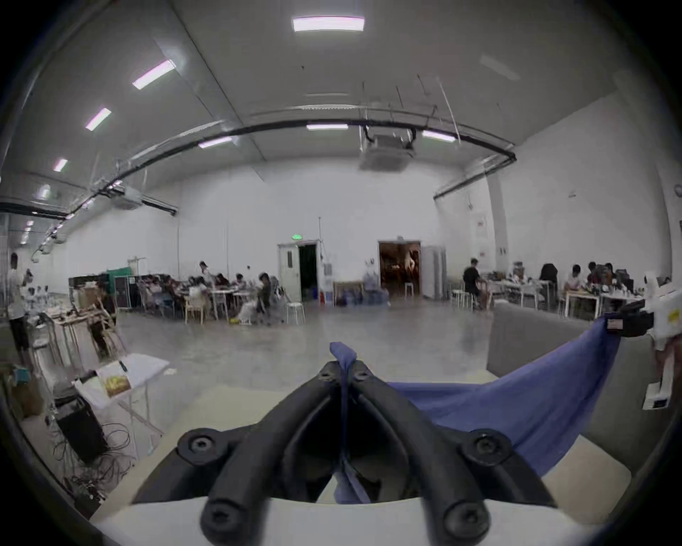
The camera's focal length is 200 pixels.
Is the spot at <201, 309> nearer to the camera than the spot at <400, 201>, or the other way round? spot at <201, 309>
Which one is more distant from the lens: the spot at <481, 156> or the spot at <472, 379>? spot at <481, 156>
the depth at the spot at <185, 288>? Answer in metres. 4.67
